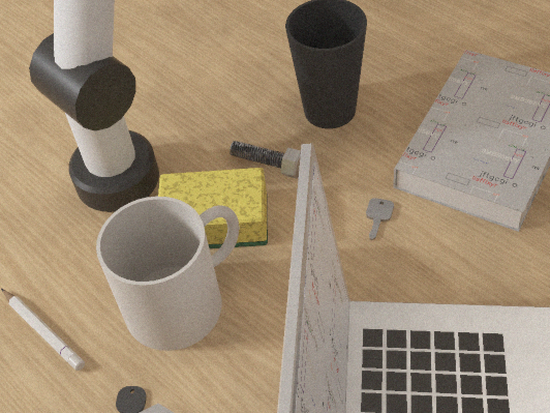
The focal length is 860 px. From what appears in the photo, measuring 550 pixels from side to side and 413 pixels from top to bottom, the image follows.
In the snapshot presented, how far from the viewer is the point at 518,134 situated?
800 mm

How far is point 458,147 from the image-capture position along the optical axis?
79.6 centimetres

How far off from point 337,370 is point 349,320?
0.294 feet

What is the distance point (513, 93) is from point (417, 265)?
8.18 inches

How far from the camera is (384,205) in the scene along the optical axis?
2.600 feet

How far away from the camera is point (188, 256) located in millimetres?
750

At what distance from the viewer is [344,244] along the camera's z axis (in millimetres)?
773

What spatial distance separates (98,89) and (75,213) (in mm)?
160

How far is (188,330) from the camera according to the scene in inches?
27.68

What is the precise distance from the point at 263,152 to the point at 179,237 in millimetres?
142

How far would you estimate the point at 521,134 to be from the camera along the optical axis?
800mm

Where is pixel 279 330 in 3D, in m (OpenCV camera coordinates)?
(0.004, 0.105, 0.723)

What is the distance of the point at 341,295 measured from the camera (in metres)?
0.67

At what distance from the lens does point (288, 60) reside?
0.93 metres

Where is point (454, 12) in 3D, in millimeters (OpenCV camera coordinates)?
(199, -214, 957)

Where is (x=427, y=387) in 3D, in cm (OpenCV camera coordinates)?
(11.8, 14.0, 66.5)
